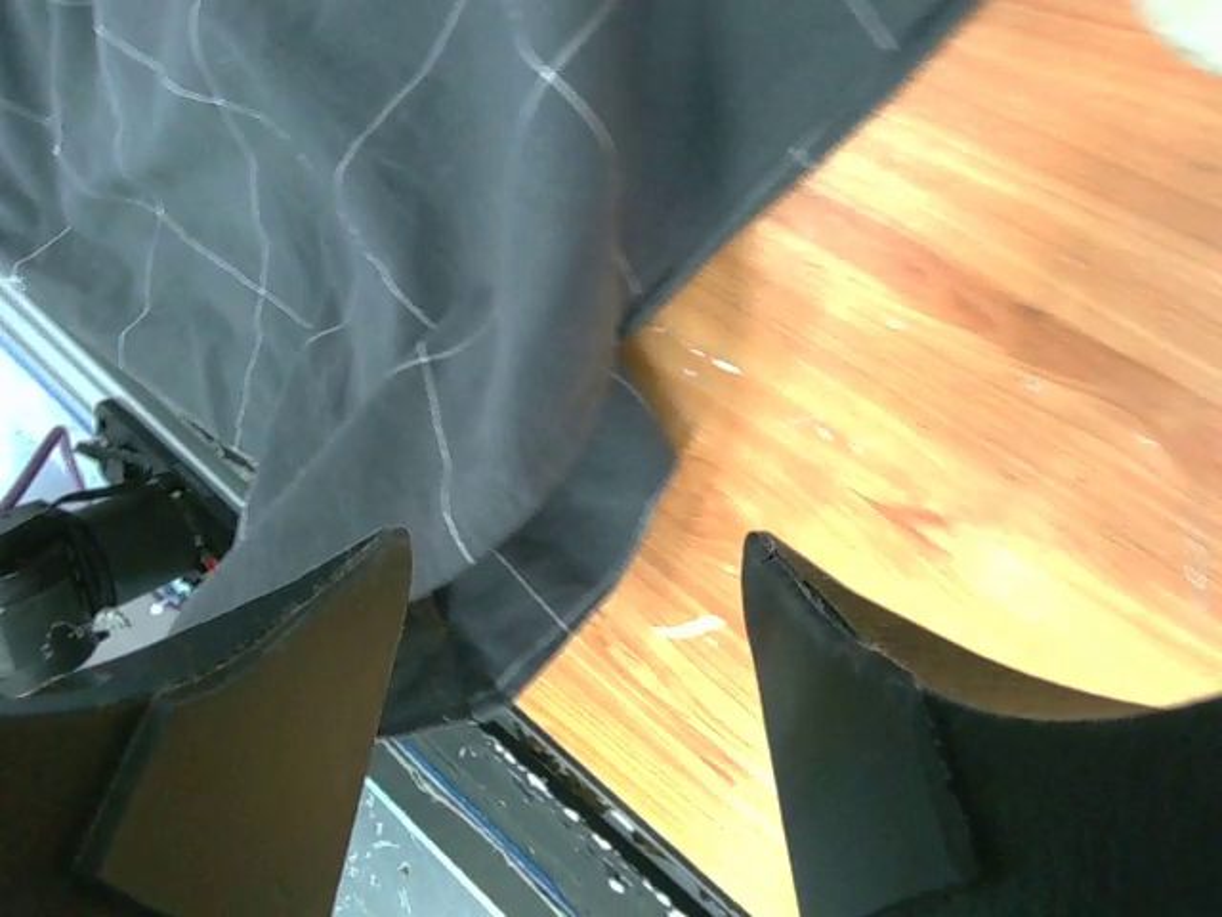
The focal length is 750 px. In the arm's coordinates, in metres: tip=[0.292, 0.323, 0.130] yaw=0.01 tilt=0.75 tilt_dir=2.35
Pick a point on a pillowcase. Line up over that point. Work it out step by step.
Pillowcase: at (382, 230)
Where the gripper would land: (778, 411)
Offset right in the picture ≈ -0.149 m
Offset up in the picture ≈ 0.052 m
Picture right, in the arm's axes = (cos(yaw), sin(yaw)) = (cos(0.01), sin(0.01)) = (1.000, 0.010)
Picture up, in the arm's axes = (-sin(yaw), cos(yaw)) = (-0.010, 1.000)
Move = offset right · picture right + offset up · picture up = -0.149 · (1.000, 0.010) + 0.052 · (-0.010, 1.000) = (-0.150, 0.051) m
Target = tip + move = (0.292, 0.323) + (-0.150, 0.051) = (0.142, 0.374) m
Distance to move = √((-0.150)² + 0.051²) = 0.158 m
Lined up before moving (within 0.02 m)? 0.158 ≥ 0.02, so no
